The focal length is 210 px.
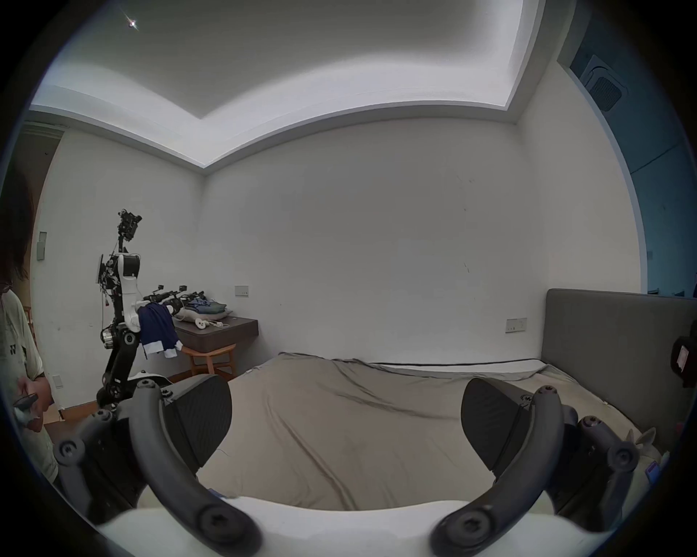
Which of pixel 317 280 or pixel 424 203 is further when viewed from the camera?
pixel 317 280

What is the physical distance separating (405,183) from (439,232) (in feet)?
1.388

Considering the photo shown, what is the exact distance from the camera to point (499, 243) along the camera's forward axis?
1150mm

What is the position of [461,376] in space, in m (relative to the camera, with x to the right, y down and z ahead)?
(0.672, 0.577, 1.025)

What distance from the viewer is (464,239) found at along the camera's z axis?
4.014 ft

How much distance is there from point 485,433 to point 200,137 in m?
2.806

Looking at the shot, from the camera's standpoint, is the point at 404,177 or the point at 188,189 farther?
the point at 188,189

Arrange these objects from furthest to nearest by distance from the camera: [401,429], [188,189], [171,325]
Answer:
[188,189], [171,325], [401,429]

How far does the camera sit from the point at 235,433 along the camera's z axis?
56.9 cm

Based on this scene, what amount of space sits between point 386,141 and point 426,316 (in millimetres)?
1335

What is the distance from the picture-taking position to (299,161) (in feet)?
5.105

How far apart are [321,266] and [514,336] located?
1501mm

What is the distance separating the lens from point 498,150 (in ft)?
3.635

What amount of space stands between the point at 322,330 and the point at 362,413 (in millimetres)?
792

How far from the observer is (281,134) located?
4.911ft

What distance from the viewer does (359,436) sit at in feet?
2.057

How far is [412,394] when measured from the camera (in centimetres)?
90.9

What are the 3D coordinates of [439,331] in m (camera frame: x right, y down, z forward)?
(0.607, 0.352, 1.268)

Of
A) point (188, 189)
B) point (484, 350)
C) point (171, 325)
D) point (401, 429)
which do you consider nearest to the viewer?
point (401, 429)

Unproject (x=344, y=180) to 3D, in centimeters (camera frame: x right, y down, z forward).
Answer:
(-3.2, -74.6, 144.8)

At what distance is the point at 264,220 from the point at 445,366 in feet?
5.986

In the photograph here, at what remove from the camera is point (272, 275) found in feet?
5.318

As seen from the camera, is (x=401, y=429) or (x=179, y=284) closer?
(x=401, y=429)
